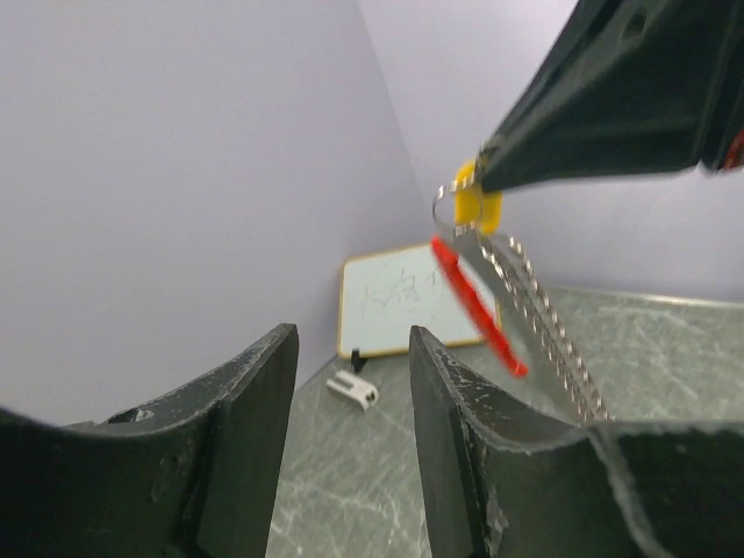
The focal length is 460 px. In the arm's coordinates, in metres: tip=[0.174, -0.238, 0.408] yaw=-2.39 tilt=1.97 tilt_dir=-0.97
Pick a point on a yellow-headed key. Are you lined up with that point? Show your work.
Yellow-headed key: at (474, 207)
Going straight down, the gripper lands: below the image
Error right in the image ≈ 0.050 m
Error up in the image ≈ 0.072 m
Image right, in the arm's axes = (cos(yaw), sin(yaw)) = (cos(-2.39), sin(-2.39)) = (-0.731, -0.683)
Image up, in the arm's axes = (-sin(yaw), cos(yaw)) = (0.683, -0.731)
Move = error right × image right + error up × image up = 0.050 × (-0.731, -0.683) + 0.072 × (0.683, -0.731) = (0.013, -0.087) m
Goal = tip + move = (0.174, -0.238) + (0.013, -0.087) = (0.187, -0.325) m
Length of the move = √(0.013² + (-0.087)²) = 0.088 m
Lined up (within 0.02 m)? 0.088 ≥ 0.02, so no
